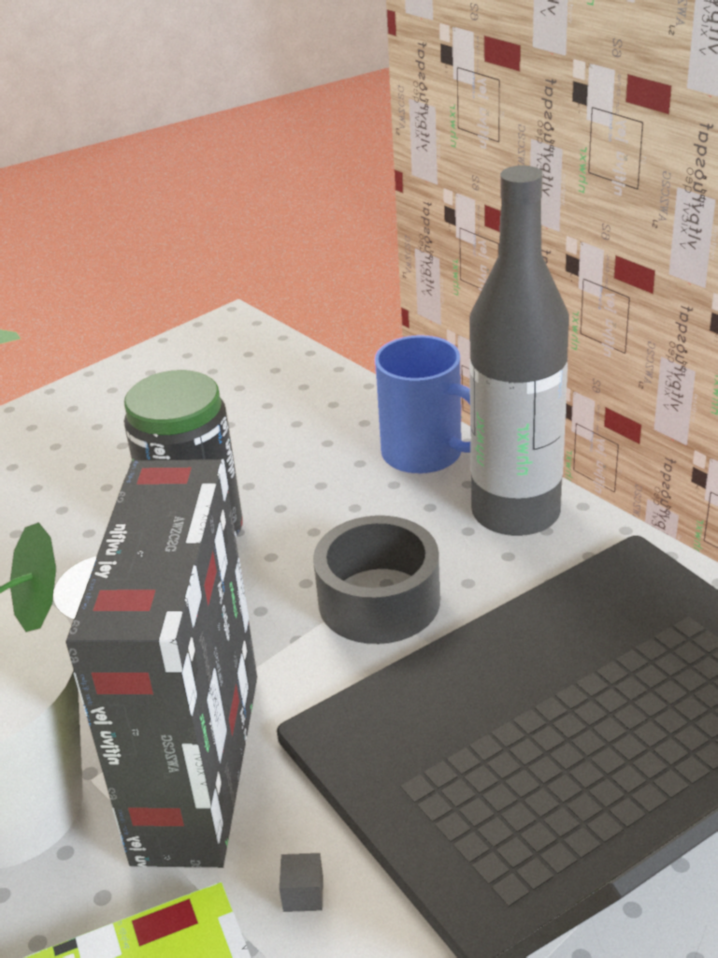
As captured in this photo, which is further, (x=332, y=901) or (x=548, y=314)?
(x=548, y=314)

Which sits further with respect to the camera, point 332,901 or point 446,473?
point 446,473

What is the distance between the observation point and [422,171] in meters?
1.441

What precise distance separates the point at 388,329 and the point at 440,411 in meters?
1.732

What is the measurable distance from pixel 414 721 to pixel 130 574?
0.821ft

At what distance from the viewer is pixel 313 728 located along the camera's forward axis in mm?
855

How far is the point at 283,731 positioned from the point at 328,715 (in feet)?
0.110

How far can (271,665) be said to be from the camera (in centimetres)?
92.3

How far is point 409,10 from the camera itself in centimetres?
133.9

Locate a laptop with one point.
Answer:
[533, 751]

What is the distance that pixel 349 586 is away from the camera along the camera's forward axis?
916 millimetres

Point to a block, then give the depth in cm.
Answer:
(301,882), 74.1 cm

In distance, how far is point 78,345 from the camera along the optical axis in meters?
2.810

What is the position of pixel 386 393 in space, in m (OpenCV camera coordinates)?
(0.024, -0.074, 1.068)

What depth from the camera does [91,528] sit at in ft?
3.511

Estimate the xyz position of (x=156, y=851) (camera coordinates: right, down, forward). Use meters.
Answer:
(-0.127, 0.234, 0.775)

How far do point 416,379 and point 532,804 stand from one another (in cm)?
39.2

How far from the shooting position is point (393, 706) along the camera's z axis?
866 mm

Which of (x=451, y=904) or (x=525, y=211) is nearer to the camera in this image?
(x=451, y=904)
